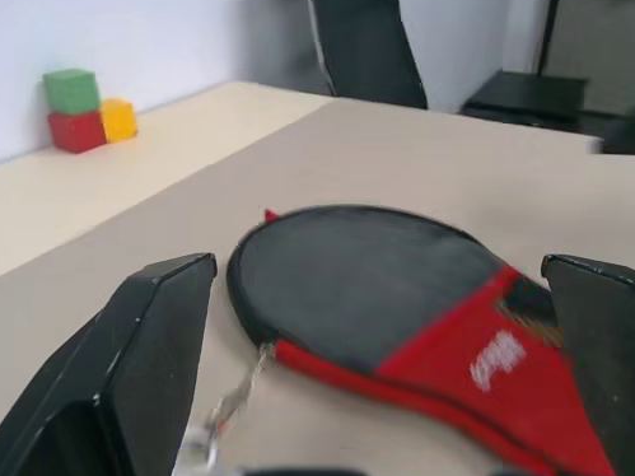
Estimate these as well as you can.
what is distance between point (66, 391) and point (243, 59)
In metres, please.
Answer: The distance is about 1.010 metres.
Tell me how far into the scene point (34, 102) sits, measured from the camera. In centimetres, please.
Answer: About 65.0 centimetres from the camera.
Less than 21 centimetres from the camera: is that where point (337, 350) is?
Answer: No
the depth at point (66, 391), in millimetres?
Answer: It's roughly 61 millimetres from the lens.
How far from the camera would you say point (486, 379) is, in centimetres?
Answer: Depth: 25.9 centimetres.
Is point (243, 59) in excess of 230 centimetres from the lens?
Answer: No
